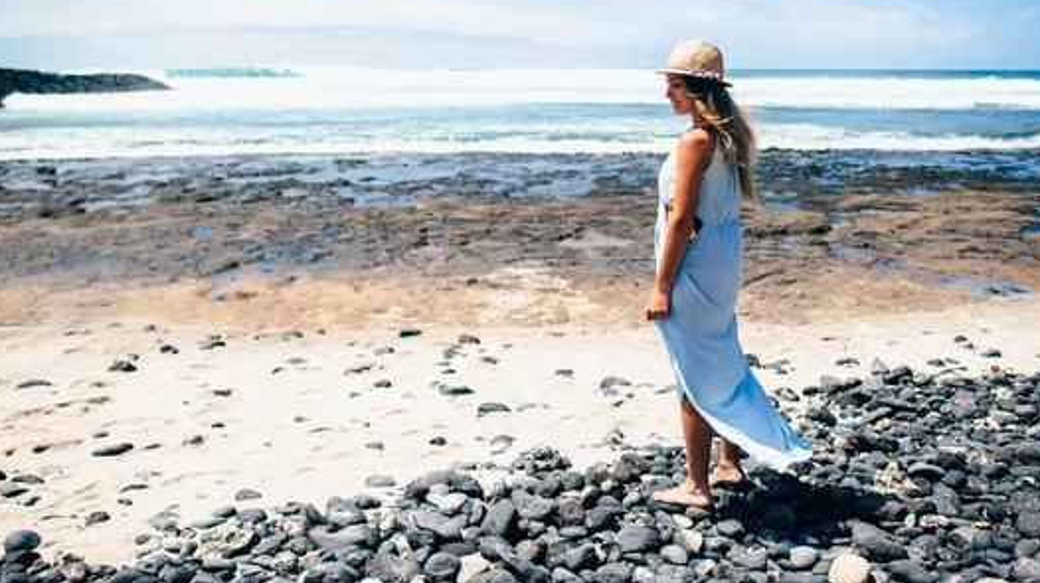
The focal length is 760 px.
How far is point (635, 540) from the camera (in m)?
3.301
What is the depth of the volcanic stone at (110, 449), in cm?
432.0
